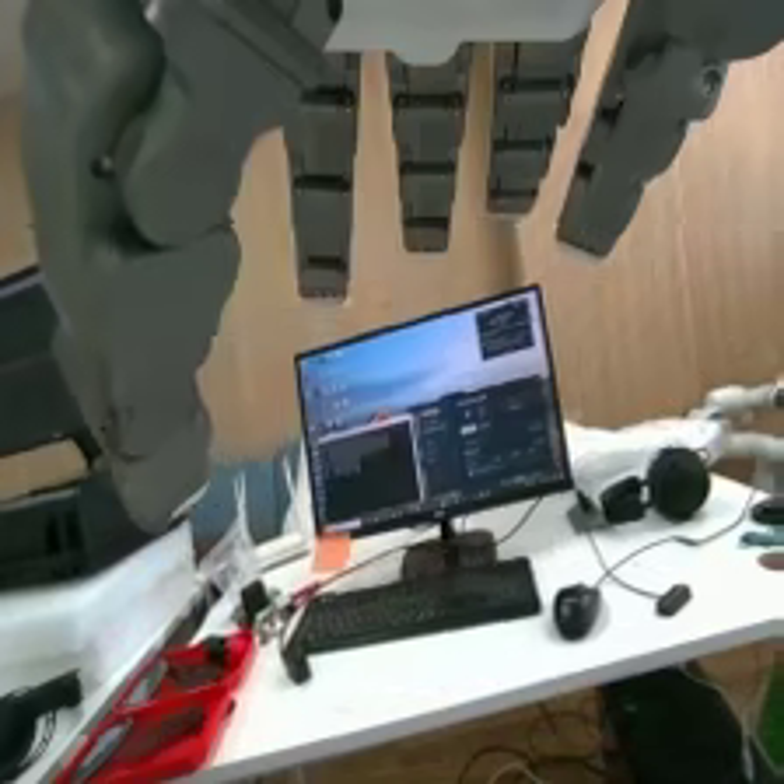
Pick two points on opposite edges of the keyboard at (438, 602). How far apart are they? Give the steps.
Physical span: about 42.6 cm
Opposite edges: (300, 627), (534, 585)
Apparent span = sqrt((534 - 300)^2 + (627 - 585)^2) = 238 px
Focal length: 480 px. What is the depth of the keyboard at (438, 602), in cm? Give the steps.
Depth = focal length * physical span / apparent span = 480 * 42.6 / 238 = 85.9 cm
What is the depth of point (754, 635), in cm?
62.3
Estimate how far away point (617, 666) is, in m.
0.63
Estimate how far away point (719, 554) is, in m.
0.79
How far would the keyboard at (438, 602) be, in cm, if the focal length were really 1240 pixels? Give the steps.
Depth = focal length * physical span / apparent span = 1240 * 42.6 / 238 = 221.9 cm
